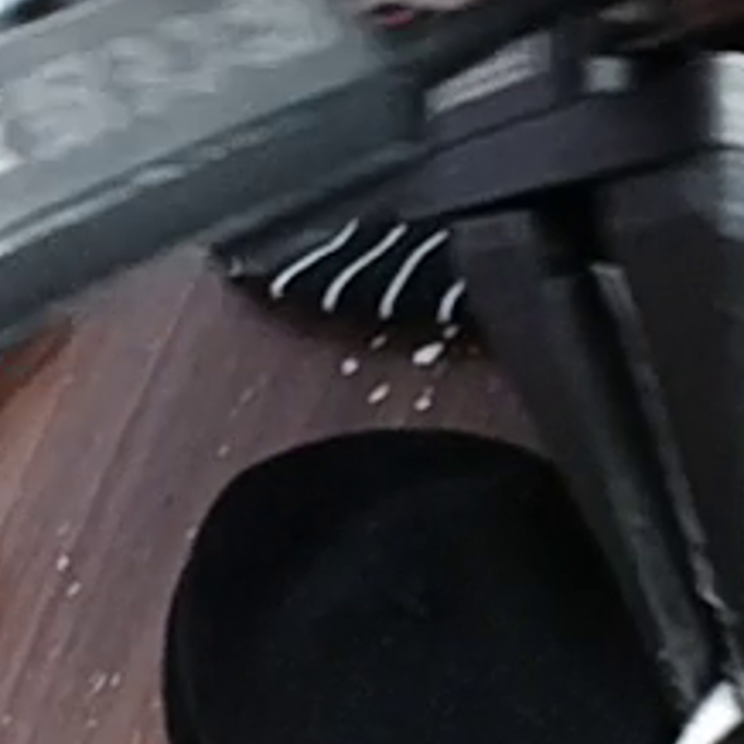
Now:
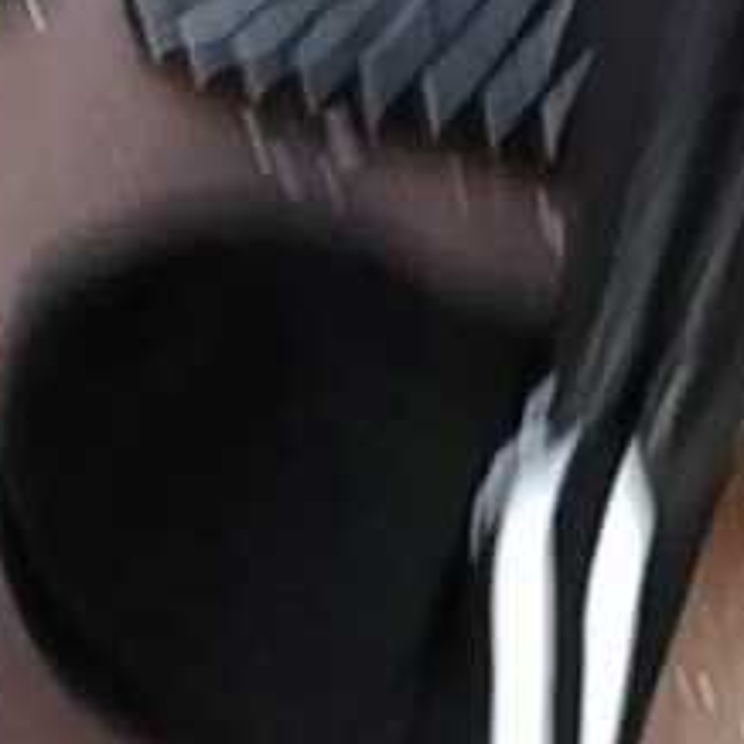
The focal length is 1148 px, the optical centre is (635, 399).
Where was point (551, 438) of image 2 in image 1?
moved
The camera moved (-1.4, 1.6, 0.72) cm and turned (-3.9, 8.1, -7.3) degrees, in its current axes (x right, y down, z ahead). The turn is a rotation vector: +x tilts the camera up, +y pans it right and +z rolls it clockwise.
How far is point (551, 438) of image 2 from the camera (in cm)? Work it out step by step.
Match in image 1: it moved, so can't triangulate
Depth: about 13.4 cm
